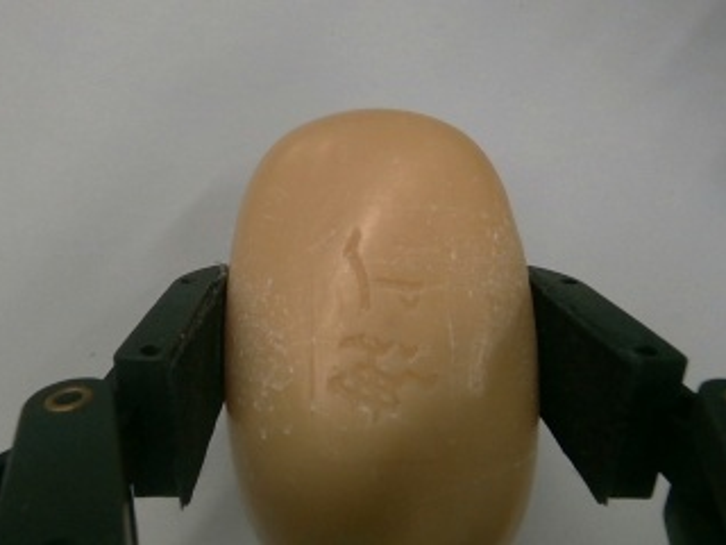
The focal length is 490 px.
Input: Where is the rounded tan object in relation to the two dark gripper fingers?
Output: Between them
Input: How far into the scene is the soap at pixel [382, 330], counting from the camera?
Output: about 7.5 cm
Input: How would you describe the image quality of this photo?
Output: The photo is somewhat soft and grainy, with dull, muted lighting.
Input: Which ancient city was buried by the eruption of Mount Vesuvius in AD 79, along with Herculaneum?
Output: Pompeii
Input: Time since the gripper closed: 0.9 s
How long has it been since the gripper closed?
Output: 0.9 s
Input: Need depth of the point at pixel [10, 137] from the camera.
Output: about 15.4 cm
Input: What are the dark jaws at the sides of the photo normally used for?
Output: Gripping and holding objects
